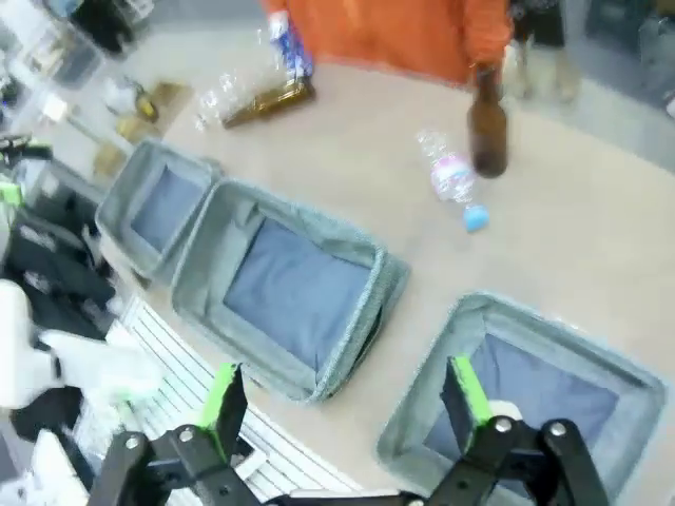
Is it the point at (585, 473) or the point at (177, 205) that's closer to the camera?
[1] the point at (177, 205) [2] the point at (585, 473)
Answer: 2
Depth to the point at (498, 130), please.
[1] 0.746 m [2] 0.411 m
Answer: 2
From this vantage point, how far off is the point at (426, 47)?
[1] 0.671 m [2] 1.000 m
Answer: 1
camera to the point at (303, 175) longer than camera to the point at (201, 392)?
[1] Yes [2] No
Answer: 2
